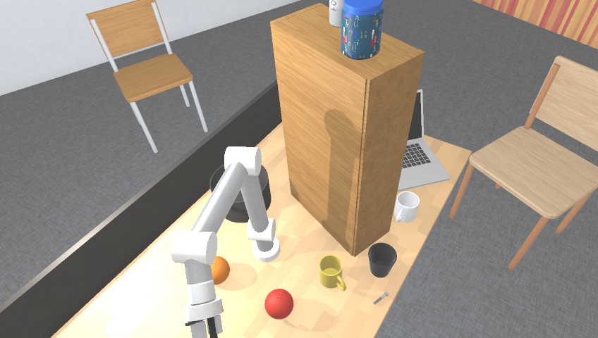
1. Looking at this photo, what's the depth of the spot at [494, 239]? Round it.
Looks like 2.0 m.
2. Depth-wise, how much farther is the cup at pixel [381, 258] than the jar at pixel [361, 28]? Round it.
About 0.4 m further away.
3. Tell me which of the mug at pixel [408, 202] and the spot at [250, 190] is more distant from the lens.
Looks like the mug at pixel [408, 202].
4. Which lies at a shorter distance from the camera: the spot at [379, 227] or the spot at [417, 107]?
Closer: the spot at [379, 227]
